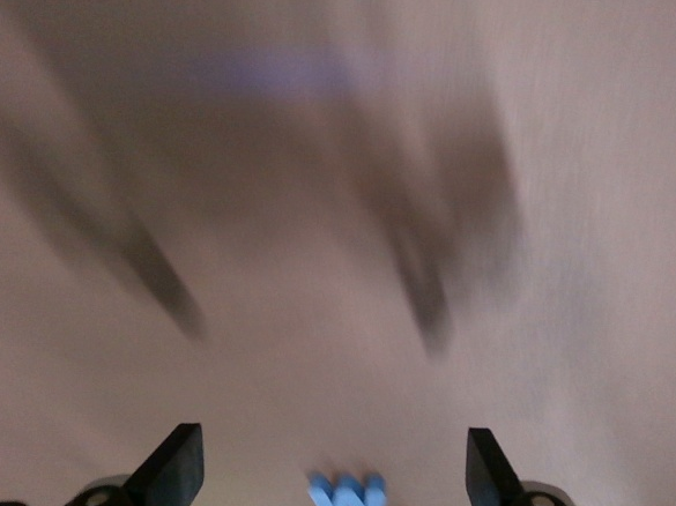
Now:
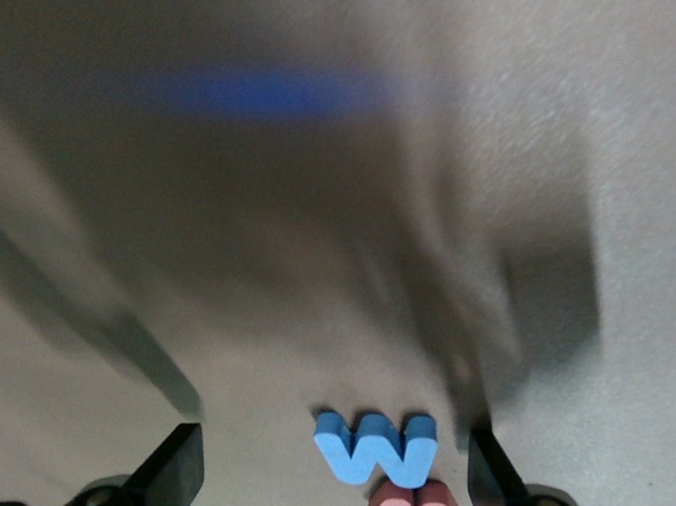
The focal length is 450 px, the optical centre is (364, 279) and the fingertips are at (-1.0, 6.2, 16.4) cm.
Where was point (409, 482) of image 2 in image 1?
out of view
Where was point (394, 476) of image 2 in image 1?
out of view
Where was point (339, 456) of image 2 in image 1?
[325, 502]
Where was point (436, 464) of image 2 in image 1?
[389, 505]
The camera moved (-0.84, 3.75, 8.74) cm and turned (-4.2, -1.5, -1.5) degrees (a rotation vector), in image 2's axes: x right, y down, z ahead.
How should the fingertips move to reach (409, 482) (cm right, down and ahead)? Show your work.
Match in image 1: out of view, so can't triangulate
Estimated depth ≈ 14.6 cm
Right of the camera = (x − centre x) × depth ÷ focal length = (409 − 364) × 14.6 ÷ 450 = 1.5 cm
Down from the camera = (y − centre y) × depth ÷ focal length = (482 − 279) × 14.6 ÷ 450 = 6.6 cm
Offset = (right, down, depth) − fingertips = (1.5, 6.6, 14.6) − (-1.0, 6.2, 16.4) = (2.5, 0.4, -1.8) cm
If I closed now, would that point be between the fingertips? maybe
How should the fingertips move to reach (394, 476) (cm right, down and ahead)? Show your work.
Match in image 1: out of view, so can't triangulate
Estimated depth ≈ 14.5 cm
Right of the camera = (x − centre x) × depth ÷ focal length = (394 − 364) × 14.5 ÷ 450 = 1.0 cm
Down from the camera = (y − centre y) × depth ÷ focal length = (476 − 279) × 14.5 ÷ 450 = 6.3 cm
Offset = (right, down, depth) − fingertips = (1.0, 6.3, 14.5) − (-1.0, 6.2, 16.4) = (2.0, 0.1, -1.9) cm
If I closed now, would that point be between the fingertips? maybe
